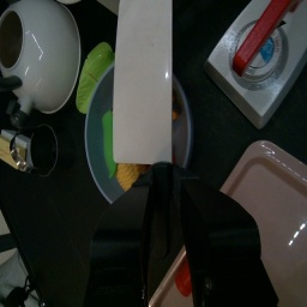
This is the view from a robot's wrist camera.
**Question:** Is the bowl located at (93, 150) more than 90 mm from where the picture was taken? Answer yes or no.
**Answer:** Yes

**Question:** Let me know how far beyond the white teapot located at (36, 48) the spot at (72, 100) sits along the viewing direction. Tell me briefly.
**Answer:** Close to 52 mm.

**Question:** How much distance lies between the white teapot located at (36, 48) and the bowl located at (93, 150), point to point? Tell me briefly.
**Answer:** Roughly 127 mm in a straight line.

